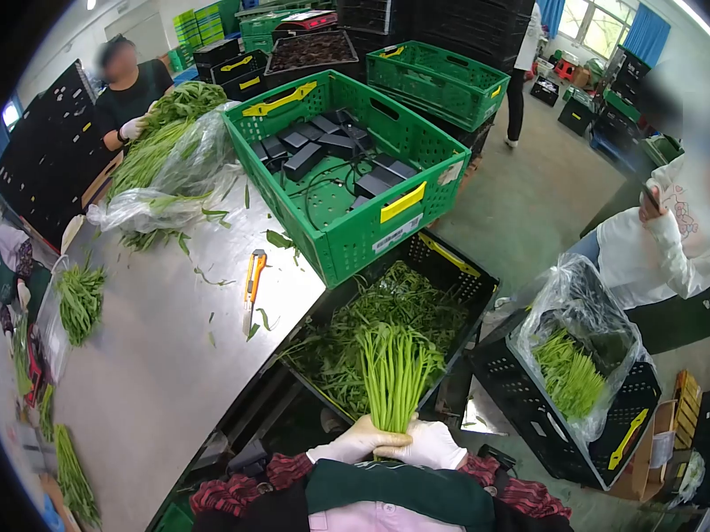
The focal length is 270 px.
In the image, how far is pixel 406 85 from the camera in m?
1.064

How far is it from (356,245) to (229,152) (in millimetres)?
628

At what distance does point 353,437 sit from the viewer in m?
0.344

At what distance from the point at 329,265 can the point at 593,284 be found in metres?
0.742

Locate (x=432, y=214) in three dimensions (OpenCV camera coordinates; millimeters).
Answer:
(193, -131, 661)

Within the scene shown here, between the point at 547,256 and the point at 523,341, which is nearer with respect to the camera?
the point at 523,341

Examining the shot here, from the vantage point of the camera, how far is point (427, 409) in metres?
1.134

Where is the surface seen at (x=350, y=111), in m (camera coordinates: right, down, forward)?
(-0.030, -0.528, 0.826)

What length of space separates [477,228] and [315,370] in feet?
4.555

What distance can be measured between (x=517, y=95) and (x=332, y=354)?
254.2cm

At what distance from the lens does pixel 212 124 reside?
2.409 ft

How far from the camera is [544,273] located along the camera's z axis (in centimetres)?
61.0

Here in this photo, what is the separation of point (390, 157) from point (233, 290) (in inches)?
22.43

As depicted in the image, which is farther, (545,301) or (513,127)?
(513,127)

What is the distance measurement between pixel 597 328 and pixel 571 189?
190.1 centimetres

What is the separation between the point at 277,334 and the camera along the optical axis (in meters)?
0.591

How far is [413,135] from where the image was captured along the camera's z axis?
2.183 feet

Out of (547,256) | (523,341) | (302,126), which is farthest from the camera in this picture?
(547,256)

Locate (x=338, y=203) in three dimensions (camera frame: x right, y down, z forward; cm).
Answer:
(-4.8, -17.2, 73.9)

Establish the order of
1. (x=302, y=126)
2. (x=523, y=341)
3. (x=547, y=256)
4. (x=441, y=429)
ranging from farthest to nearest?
(x=547, y=256) > (x=302, y=126) > (x=523, y=341) > (x=441, y=429)

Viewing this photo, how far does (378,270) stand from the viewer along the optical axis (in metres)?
1.052

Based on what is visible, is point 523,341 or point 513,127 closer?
point 523,341

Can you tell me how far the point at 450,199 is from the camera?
65.9 centimetres
